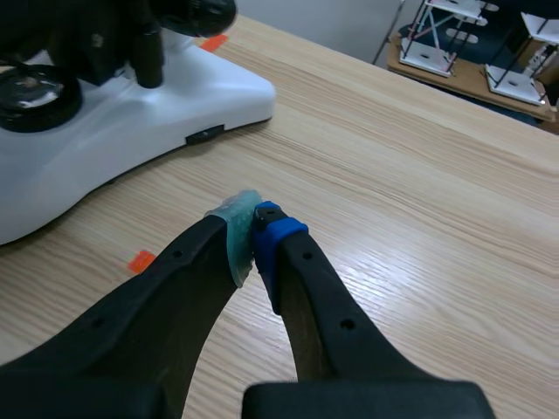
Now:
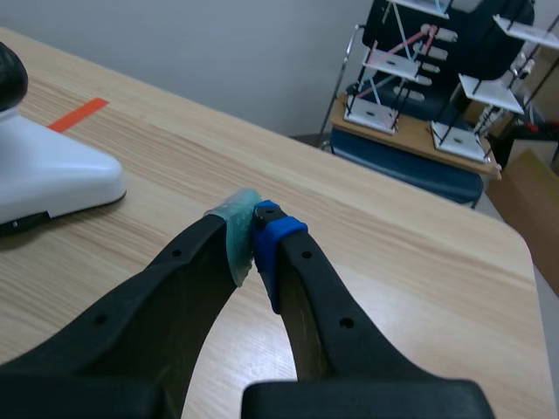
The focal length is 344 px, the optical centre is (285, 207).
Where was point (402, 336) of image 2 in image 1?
[507, 228]
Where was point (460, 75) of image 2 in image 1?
[523, 14]
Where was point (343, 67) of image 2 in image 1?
[400, 8]
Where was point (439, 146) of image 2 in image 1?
[494, 89]
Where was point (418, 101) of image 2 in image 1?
[473, 44]
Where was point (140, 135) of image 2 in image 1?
[263, 67]
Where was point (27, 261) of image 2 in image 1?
[212, 164]
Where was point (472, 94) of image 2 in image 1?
[537, 34]
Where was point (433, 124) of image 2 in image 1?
[488, 67]
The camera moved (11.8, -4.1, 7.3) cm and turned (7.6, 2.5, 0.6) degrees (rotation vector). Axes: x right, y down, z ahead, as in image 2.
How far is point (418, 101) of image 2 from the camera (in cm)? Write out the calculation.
In image 1: (473, 44)
Lens distortion: small
With the camera's turn undone = (473, 44) rotated by (-7.6, -2.5, -0.6) degrees = (444, 98)
Parallax in x = 444 − 418 = 26 px
Pixels from centre = 444 − 285 = 159 px
Depth = (focal length × move right − pixels from centre × move ahead) / parallax = (344 × 11.8 − 159 × 7.3) / 26 = (4059.2 − 1160.7) / 26 = 2898.5 / 26 = 111.5 cm
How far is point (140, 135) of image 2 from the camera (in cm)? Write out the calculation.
In image 1: (263, 67)
Lens distortion: small
With the camera's turn undone = (263, 67) rotated by (-7.6, -2.5, -0.6) degrees = (248, 118)
Parallax in x = 248 − 140 = 108 px
Pixels from centre = 248 − 285 = -37 px
Depth = (focal length × move right − pixels from centre × move ahead) / parallax = (344 × 11.8 − (-37) × 7.3) / 108 = (4059.2 − (-270.1)) / 108 = 4329.3 / 108 = 40.1 cm
